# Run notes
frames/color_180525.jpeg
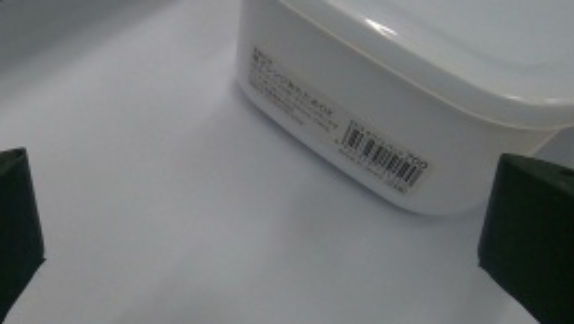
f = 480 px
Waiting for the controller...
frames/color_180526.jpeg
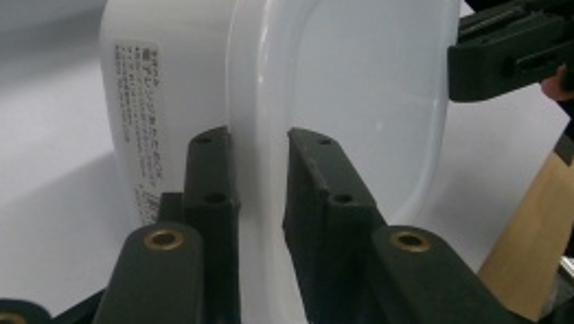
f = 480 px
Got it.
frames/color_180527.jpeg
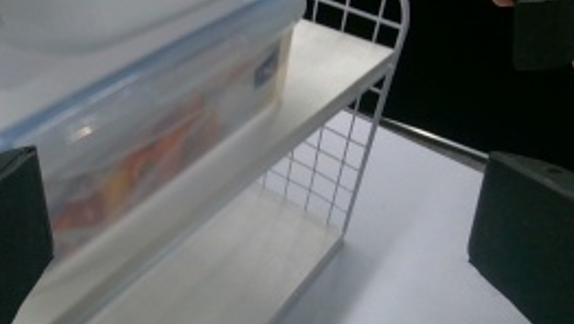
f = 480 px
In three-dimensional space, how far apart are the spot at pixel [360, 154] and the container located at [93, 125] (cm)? 45.7
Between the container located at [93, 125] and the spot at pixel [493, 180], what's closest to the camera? spot at pixel [493, 180]
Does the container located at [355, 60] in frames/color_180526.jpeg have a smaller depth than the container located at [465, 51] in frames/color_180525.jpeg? no
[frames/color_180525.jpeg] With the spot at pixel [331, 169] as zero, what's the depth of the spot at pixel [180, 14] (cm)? 3.6
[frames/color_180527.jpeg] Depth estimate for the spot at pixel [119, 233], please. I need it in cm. 18.4
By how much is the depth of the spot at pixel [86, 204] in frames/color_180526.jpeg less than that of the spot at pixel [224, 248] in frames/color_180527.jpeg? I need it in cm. 25.6
